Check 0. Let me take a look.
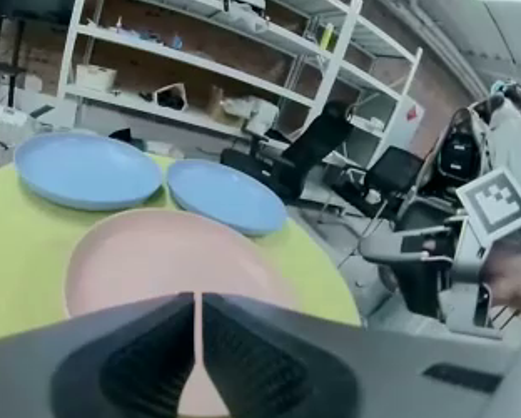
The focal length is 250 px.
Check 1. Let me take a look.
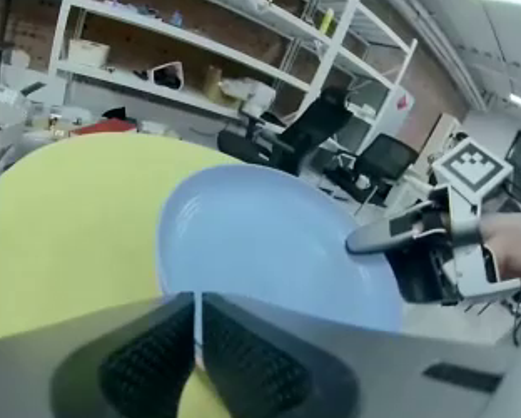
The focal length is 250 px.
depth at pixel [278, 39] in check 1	220 cm
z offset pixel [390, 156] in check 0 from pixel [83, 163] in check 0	197 cm
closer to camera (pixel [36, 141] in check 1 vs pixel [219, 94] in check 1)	Pixel [36, 141] in check 1
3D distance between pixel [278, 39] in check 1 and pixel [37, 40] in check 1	224 cm
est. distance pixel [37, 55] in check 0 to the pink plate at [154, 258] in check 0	248 cm
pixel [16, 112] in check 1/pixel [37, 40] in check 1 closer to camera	Pixel [16, 112] in check 1
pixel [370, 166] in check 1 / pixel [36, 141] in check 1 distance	259 cm
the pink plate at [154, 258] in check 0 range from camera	27 cm
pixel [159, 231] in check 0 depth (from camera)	31 cm
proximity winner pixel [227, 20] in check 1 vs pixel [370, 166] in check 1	Pixel [227, 20] in check 1
